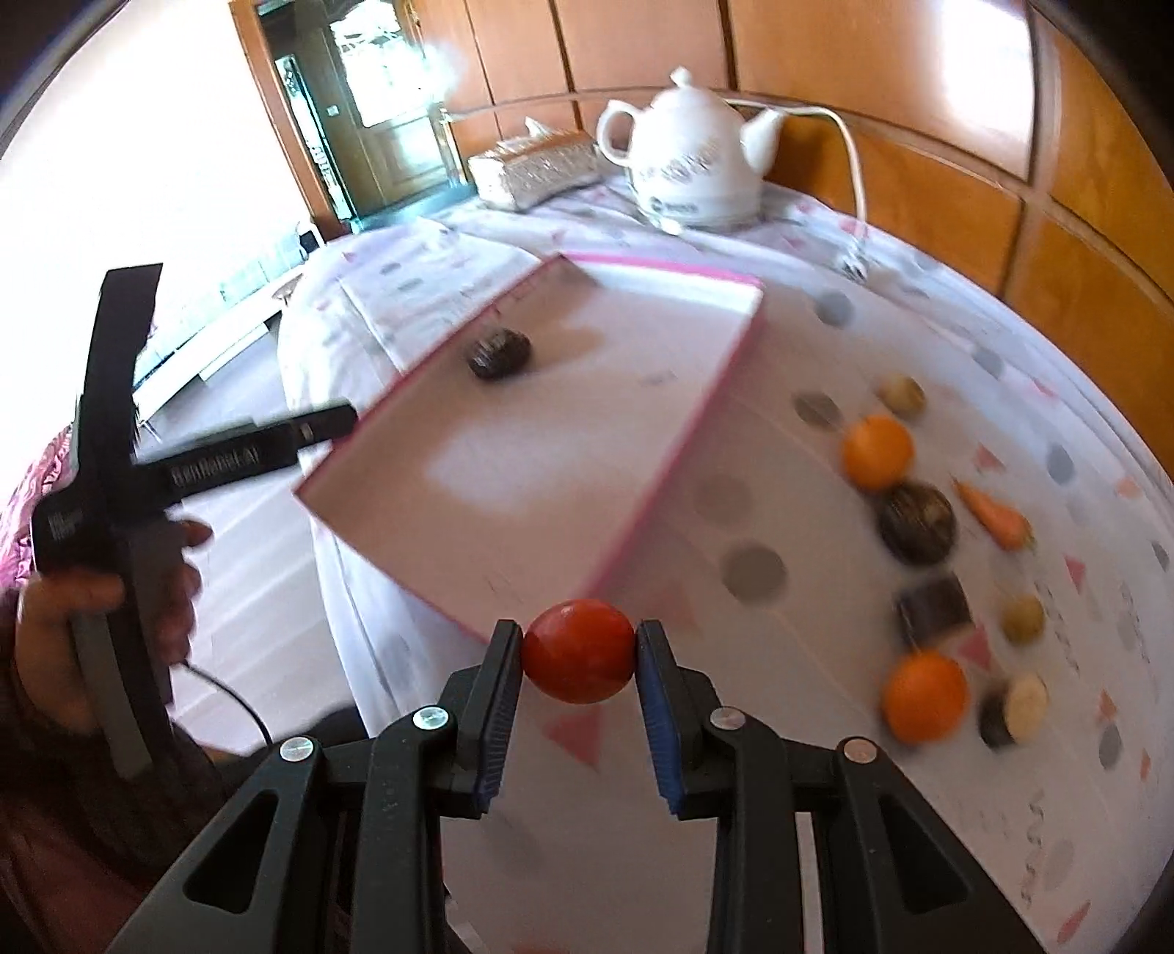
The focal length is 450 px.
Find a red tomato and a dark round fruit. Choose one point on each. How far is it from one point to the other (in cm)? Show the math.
Red tomato: at (580, 647), depth ≈ 10.8 cm
Dark round fruit: at (915, 518), depth ≈ 17.1 cm
Gap across the image ≈ 16.3 cm
Depth gap = 17.1 - 10.8 = 6.3 cm
Distance = √(gap across the image² + depth gap²) = √(16.3² + 6.3²) = 17.5 cm
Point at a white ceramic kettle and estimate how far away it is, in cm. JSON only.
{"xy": [698, 164], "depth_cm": 34.3}
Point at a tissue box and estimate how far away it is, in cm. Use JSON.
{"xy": [519, 173], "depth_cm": 51.2}
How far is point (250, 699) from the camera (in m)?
0.749
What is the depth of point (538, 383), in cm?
28.8
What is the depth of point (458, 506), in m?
0.239
